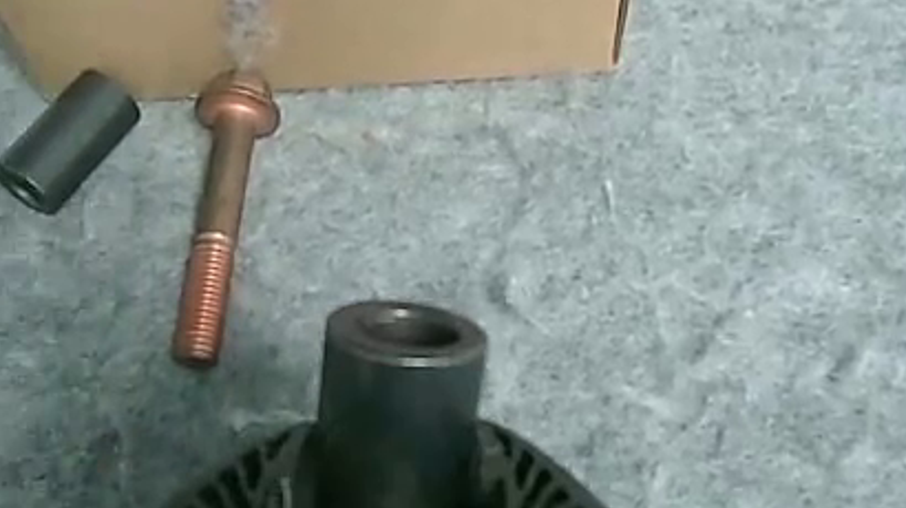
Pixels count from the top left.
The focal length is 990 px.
To sit at the horizontal centre of the frame, the loose bolt should move right.
Taking the black sleeve near x=401, y=438 as reference, the loose sleeve near x=60, y=142 appears on the left side in the photo.
Pushing the cardboard box near x=308, y=7 to the black sleeve near x=401, y=438 moves it, in depth from the camera, closer
To place the loose sleeve near x=60, y=142 at the cardboard box near x=308, y=7, the robot would have to move it horizontally to the right in the image.
the loose sleeve near x=60, y=142 is the destination; in depth from the camera, the black sleeve near x=401, y=438 goes farther
Vertical direction of the loose sleeve near x=60, y=142 from the black sleeve near x=401, y=438 in the frame: up
